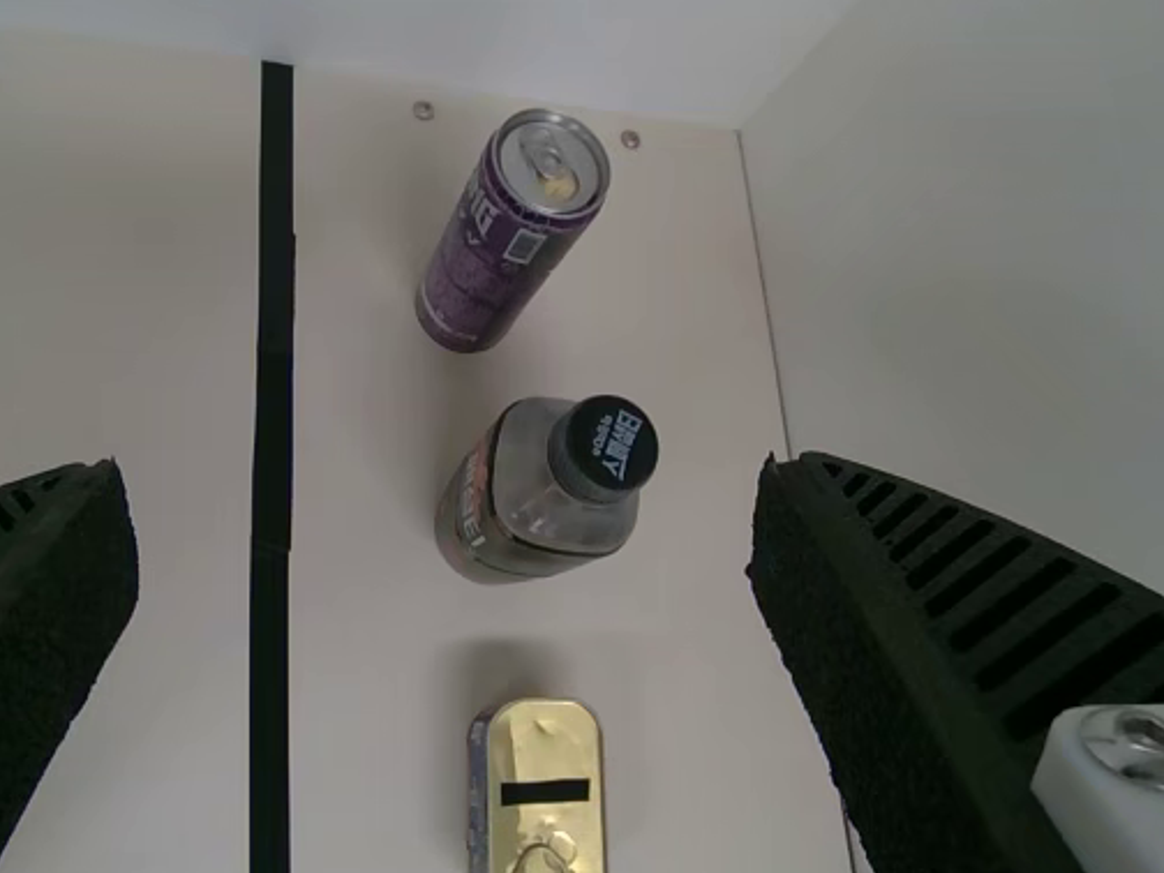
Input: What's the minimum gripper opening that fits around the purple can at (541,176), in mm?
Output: about 51 millimeters
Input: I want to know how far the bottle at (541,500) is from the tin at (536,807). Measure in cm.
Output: about 15.2 centimeters
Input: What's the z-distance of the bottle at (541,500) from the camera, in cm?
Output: about 36.1 centimeters
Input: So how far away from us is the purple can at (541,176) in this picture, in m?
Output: about 0.389 meters
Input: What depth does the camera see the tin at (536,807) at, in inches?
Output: about 16.1 inches
